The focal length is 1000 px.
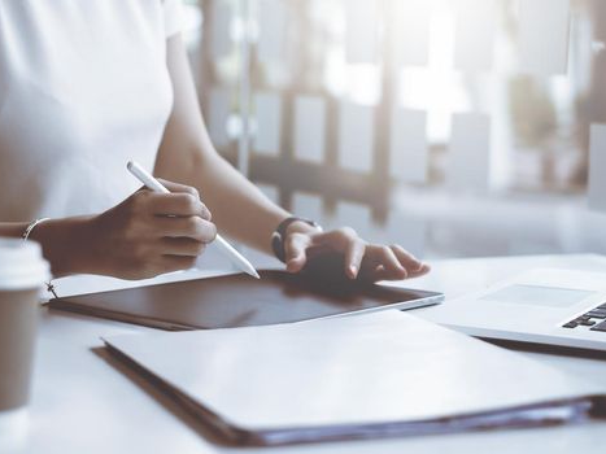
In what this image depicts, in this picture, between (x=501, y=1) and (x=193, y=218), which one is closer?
(x=193, y=218)

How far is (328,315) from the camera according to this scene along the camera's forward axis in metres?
0.97

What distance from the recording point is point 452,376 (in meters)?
0.74

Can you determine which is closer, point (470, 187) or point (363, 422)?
point (363, 422)

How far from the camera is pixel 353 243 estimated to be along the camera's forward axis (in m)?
1.20

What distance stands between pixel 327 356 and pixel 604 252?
1.20m

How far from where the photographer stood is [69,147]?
1.45 m

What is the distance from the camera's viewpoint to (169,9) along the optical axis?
1.67 m

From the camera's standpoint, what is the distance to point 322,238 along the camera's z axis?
127 cm

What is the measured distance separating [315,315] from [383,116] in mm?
1727

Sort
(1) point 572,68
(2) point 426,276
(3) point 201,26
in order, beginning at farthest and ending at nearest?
1. (3) point 201,26
2. (1) point 572,68
3. (2) point 426,276

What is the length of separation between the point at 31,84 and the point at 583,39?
103 centimetres

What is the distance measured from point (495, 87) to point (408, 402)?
1898mm

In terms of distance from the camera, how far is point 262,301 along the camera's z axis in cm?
103

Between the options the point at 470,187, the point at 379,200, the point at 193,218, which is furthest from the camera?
the point at 379,200

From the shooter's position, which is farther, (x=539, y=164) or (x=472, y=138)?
(x=539, y=164)

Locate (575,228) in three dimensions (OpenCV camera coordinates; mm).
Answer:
(572, 4, 2121)

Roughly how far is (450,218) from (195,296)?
8.28ft

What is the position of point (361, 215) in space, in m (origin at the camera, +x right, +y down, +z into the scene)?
(0.16, -0.03, 2.84)

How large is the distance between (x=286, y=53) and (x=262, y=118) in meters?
0.25

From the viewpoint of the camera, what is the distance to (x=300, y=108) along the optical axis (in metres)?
3.08

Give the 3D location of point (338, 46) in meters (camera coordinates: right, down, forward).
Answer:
(0.10, -0.53, 2.92)

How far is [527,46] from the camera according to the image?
1.95m
